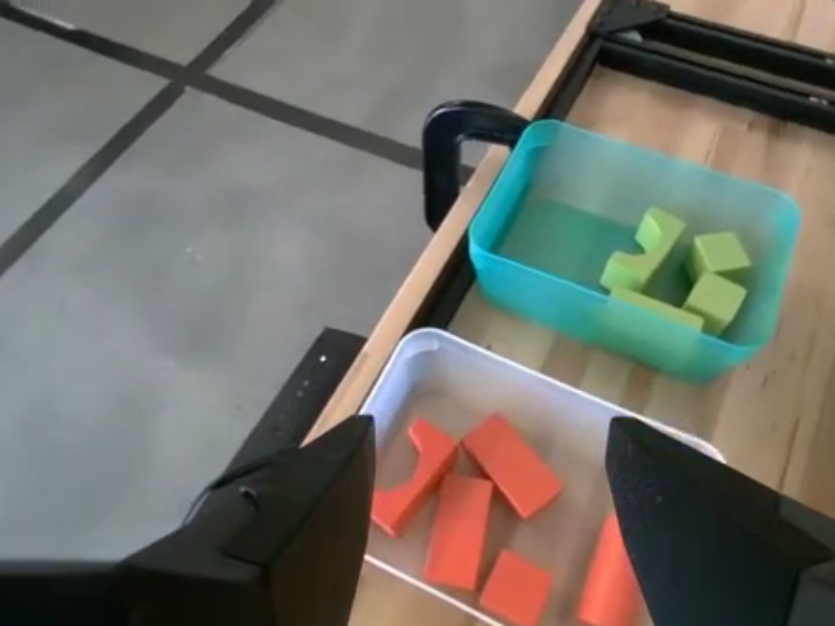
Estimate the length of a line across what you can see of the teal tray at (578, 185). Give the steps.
Real size ~ 13.5 cm
Edges: (601, 345), (661, 154)
Size in pixels = sqrt((661 - 601)**2 + (345 - 154)**2) = 200 px
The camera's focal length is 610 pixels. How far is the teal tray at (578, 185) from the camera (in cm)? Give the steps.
Depth = focal length * real size / size in pixels = 610 * 13.5 / 200 = 41.2 cm
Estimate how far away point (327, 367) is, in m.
0.768
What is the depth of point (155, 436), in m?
1.292
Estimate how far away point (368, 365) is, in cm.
38.5
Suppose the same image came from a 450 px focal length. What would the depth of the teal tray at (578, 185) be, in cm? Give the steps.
Depth = focal length * real size / size in pixels = 450 * 13.5 / 200 = 30.4 cm
